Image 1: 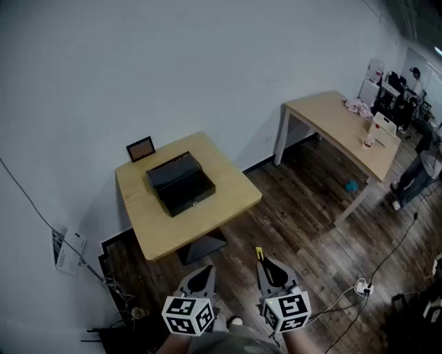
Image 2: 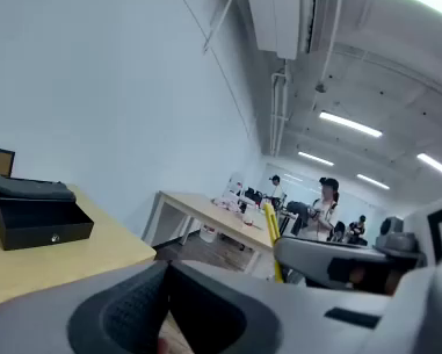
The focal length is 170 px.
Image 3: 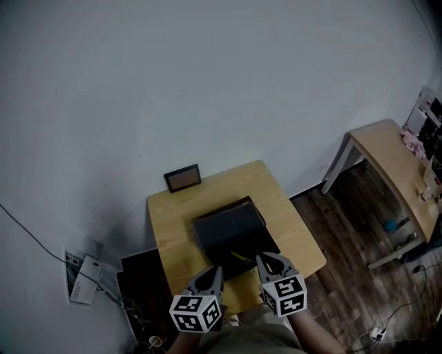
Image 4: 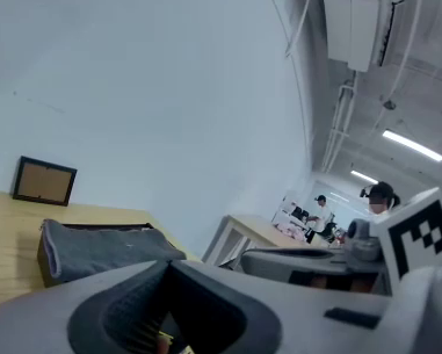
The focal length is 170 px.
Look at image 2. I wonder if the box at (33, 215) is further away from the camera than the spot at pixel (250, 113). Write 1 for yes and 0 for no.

0

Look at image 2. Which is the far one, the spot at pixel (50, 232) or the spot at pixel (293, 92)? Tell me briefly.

The spot at pixel (293, 92) is further away.

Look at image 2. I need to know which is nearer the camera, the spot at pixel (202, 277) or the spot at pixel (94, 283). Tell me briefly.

Pretty sure it's the spot at pixel (94, 283).

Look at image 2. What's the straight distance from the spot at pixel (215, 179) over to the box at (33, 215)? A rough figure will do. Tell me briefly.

Roughly 247cm.

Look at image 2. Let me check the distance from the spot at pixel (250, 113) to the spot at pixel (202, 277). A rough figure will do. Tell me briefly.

roughly 363cm

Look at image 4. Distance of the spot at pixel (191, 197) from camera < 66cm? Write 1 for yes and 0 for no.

0

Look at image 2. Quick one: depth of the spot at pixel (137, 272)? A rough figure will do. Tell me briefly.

8cm.

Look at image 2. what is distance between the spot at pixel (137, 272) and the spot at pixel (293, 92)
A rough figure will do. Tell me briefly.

Best guess: 480cm.

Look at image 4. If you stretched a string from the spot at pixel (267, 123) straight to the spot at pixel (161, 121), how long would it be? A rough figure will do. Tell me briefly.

They're about 99cm apart.

